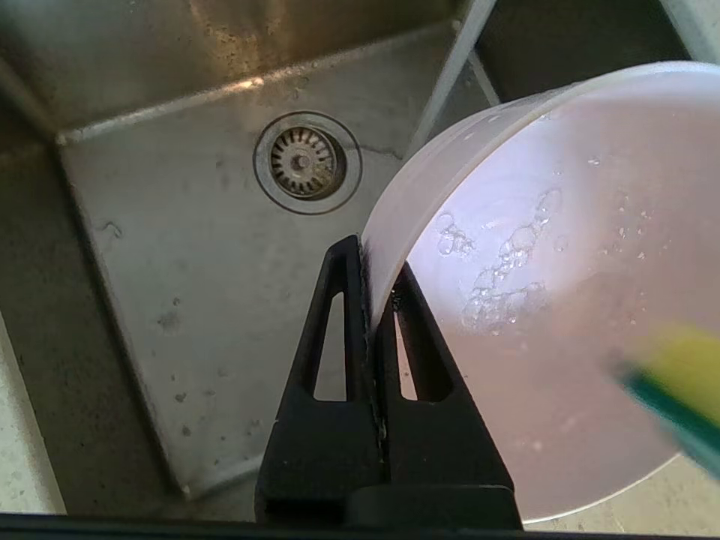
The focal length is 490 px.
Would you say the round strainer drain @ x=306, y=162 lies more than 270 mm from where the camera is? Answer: Yes
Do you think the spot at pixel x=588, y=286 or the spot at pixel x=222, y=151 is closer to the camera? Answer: spot at pixel x=588, y=286
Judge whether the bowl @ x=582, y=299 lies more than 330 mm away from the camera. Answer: No
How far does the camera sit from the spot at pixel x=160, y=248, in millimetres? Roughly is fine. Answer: 463
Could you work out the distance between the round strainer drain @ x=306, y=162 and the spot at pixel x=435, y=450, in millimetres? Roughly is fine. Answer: 475
